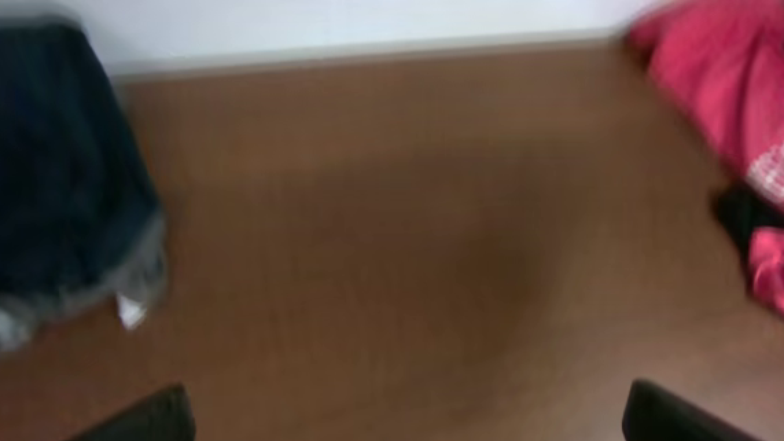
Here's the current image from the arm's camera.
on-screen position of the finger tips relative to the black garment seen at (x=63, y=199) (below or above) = below
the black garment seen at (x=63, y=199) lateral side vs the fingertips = left
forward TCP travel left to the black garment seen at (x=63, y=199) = 0.230 m
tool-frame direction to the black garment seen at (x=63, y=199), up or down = down
